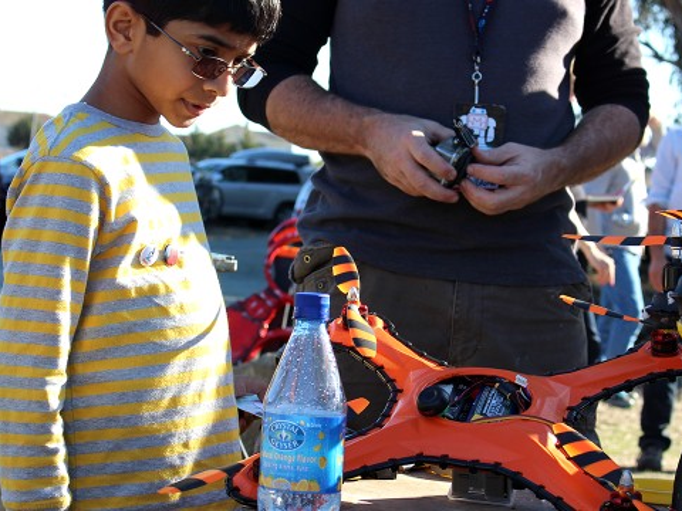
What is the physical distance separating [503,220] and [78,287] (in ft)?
3.59

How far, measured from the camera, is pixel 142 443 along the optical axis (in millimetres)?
2250

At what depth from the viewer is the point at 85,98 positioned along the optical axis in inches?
92.2

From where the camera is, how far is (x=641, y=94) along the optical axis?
10.2 feet

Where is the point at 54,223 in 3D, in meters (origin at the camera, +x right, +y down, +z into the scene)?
(-0.46, -0.05, 2.10)

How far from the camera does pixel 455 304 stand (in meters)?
2.84

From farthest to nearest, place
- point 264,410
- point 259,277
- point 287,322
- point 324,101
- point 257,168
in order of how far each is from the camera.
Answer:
1. point 257,168
2. point 259,277
3. point 287,322
4. point 324,101
5. point 264,410

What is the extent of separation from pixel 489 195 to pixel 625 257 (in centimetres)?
552

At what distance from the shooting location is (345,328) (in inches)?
89.9

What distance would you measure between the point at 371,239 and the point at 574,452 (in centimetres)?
100

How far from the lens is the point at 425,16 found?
2838 mm

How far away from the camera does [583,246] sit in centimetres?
691

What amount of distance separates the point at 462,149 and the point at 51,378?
95cm

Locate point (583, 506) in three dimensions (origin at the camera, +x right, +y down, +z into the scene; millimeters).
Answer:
(354, 366, 1912)

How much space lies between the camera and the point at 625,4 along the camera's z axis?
318cm

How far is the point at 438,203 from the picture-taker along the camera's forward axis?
284 centimetres

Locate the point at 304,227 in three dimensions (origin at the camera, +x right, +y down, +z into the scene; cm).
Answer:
(-8, -6, 305)

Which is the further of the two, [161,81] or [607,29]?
[607,29]

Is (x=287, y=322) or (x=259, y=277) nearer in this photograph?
(x=287, y=322)

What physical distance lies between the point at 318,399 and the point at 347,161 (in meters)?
1.03

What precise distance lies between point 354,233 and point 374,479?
69 cm

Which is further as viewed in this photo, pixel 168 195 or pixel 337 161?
pixel 337 161

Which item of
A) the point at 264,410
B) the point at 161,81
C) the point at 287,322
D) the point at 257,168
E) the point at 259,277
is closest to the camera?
the point at 264,410
